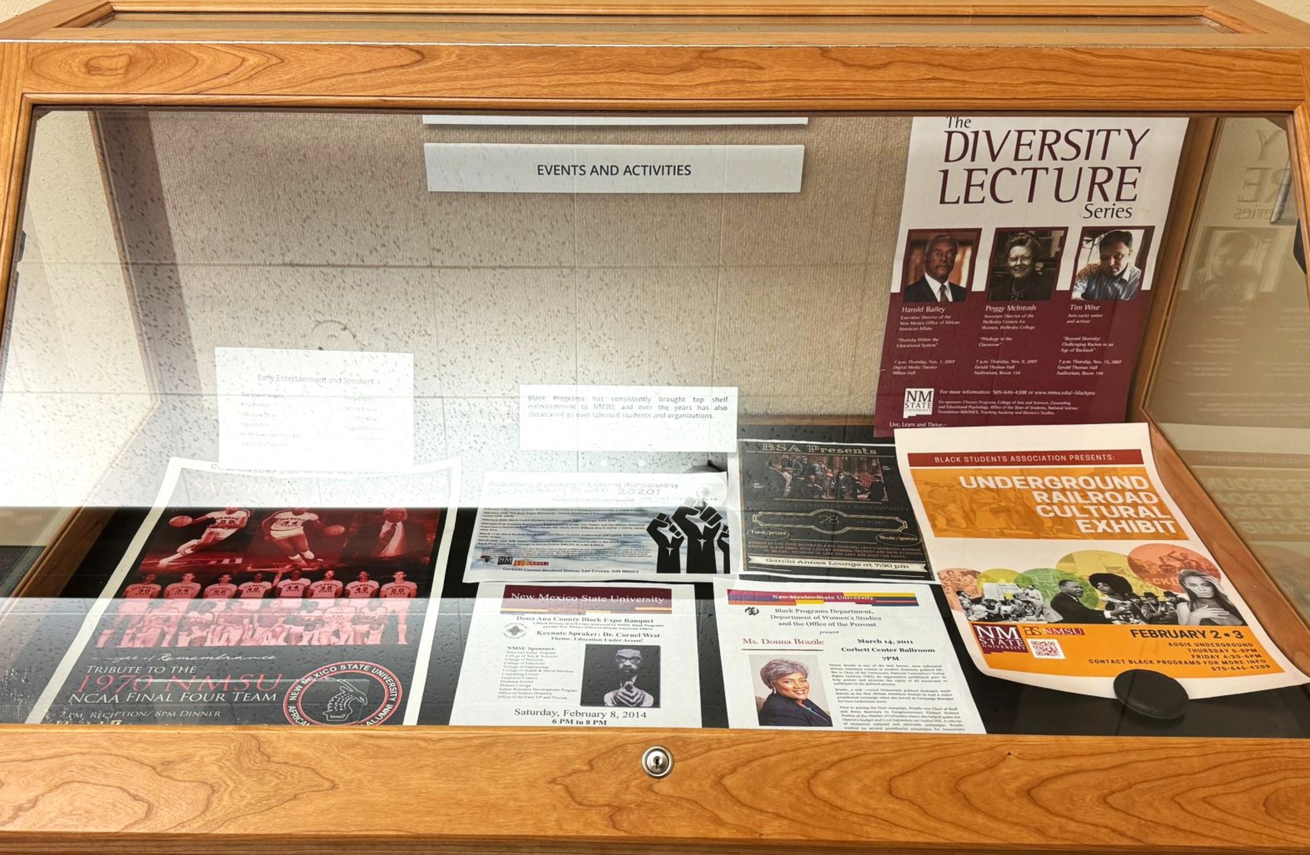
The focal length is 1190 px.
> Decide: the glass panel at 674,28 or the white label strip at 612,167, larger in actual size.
The glass panel.
